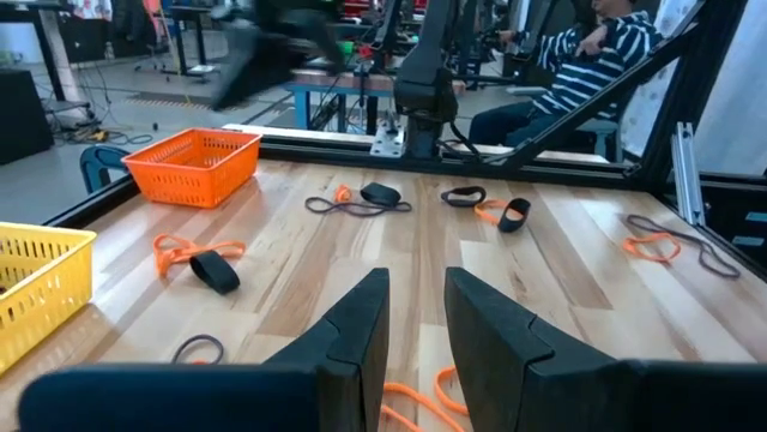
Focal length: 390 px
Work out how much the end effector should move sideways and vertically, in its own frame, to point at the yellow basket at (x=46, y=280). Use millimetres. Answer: left 244 millimetres; down 74 millimetres
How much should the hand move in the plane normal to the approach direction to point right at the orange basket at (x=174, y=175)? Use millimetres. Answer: left 258 millimetres; down 51 millimetres
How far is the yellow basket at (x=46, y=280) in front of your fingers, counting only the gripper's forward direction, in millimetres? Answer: 136 millimetres
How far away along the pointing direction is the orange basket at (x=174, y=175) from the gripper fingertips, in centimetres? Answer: 34.2 centimetres
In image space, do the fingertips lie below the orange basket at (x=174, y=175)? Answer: yes
